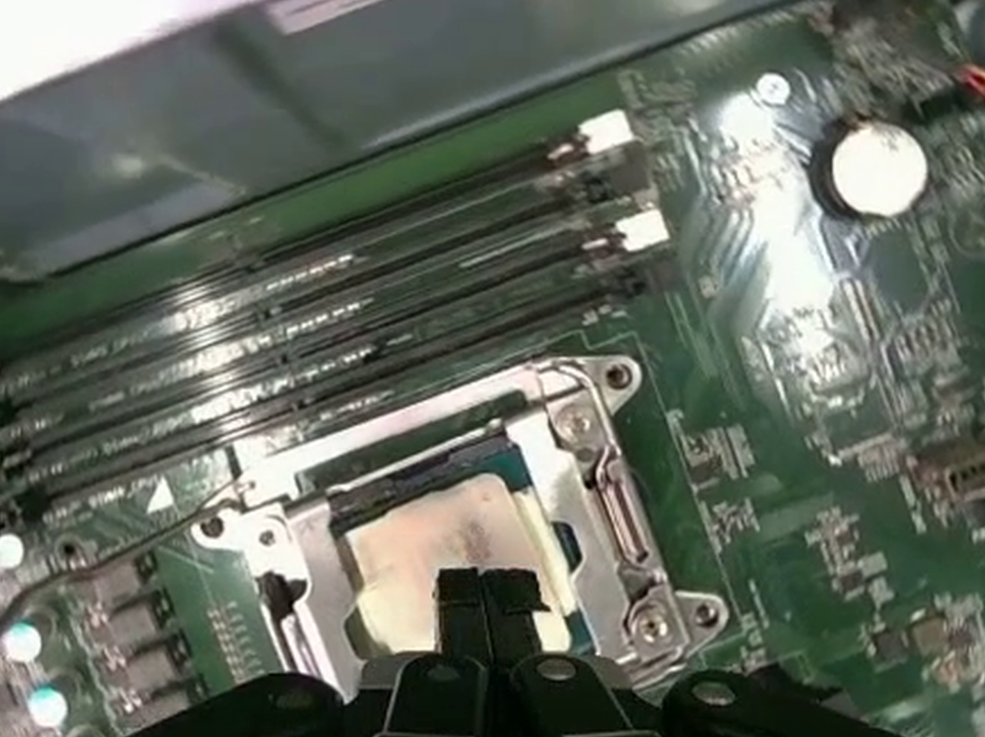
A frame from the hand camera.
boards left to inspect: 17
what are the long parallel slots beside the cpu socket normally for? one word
memory
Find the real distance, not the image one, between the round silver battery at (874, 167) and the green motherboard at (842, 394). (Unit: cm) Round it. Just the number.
5
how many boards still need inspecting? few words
17 boards
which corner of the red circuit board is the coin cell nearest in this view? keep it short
board is green; top right
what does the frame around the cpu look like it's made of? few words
shiny metal
